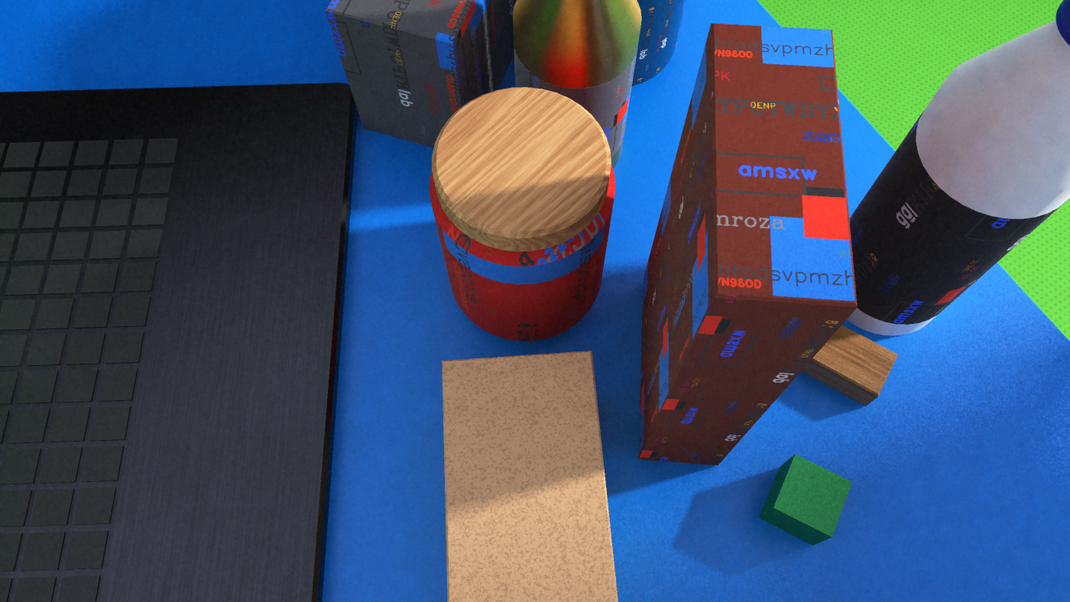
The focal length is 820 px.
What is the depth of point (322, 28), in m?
0.49
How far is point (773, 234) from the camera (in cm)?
22.2
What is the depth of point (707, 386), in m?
0.28
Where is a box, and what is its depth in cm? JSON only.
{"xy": [745, 242], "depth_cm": 22.1}
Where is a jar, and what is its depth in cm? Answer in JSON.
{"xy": [523, 210], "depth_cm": 31.6}
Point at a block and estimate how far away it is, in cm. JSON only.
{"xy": [805, 500], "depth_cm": 35.1}
